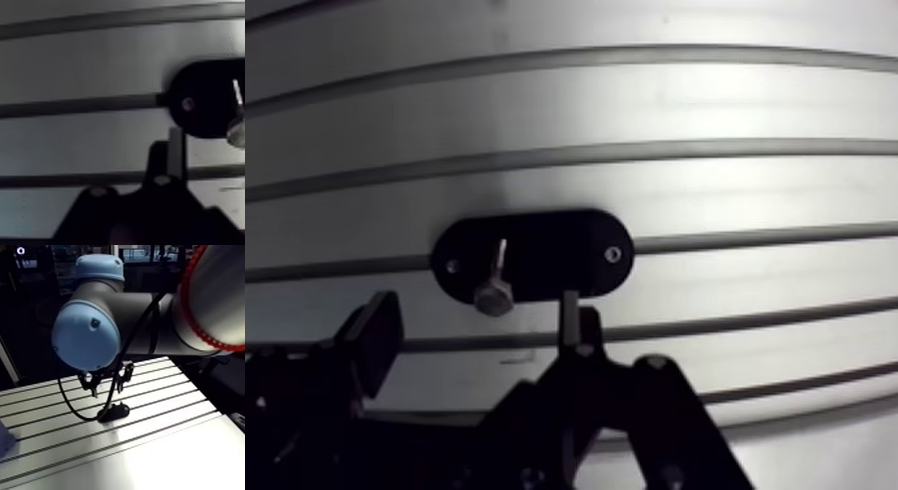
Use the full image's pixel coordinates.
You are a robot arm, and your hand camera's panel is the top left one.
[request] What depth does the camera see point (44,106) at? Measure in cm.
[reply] About 28.2 cm.
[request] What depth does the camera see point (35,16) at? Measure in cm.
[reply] About 25.5 cm.
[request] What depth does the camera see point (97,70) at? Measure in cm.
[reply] About 26.2 cm.
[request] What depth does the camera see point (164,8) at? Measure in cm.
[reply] About 25.0 cm.
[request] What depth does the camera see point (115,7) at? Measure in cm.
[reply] About 24.8 cm.
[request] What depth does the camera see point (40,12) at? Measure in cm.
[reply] About 25.4 cm.
